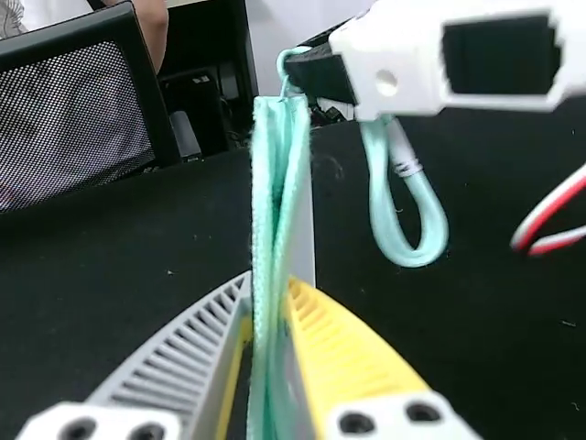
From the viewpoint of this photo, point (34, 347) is 0.346 meters away.
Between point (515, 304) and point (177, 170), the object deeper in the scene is point (177, 170).
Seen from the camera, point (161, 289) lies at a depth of 0.382 meters.
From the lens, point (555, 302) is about 0.333 meters away.
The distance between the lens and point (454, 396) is 0.284 meters.
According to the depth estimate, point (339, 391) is 0.082 meters from the camera.
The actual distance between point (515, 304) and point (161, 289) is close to 0.301 meters.
